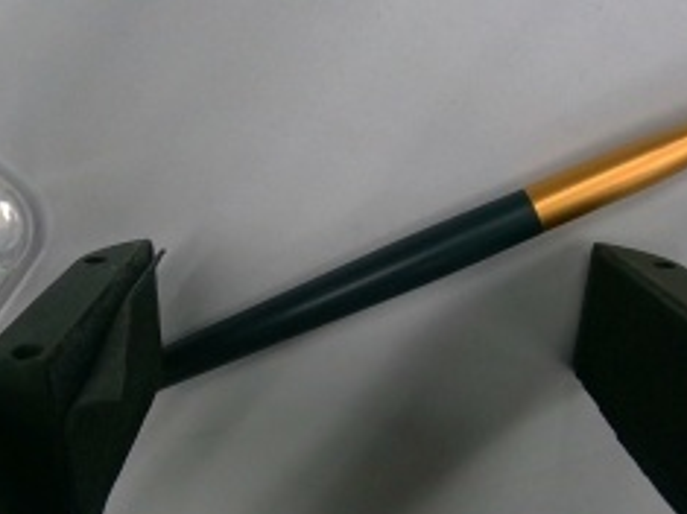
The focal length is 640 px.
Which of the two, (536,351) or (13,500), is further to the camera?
(536,351)

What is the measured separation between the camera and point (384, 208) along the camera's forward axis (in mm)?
103

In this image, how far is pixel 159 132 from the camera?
10.1cm

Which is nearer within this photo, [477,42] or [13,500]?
[13,500]

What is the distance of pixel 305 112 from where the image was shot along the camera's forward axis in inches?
3.93

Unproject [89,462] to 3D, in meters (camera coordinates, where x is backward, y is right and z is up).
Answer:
(-0.069, -0.028, -0.023)

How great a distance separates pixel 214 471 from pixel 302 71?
0.071m

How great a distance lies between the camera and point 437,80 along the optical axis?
0.098 metres

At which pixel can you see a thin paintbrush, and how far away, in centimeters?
[378, 278], 10.2 centimeters

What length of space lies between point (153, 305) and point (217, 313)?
1.1 cm

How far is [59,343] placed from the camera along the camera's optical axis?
6.6cm

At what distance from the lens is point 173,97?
0.100 m

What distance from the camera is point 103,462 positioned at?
0.072 m

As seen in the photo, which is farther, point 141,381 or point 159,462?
point 159,462

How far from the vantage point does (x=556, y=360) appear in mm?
107

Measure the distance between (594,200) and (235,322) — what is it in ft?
0.197

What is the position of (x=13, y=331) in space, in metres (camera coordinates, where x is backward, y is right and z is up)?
(-0.068, -0.036, -0.008)

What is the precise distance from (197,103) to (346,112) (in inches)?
0.94
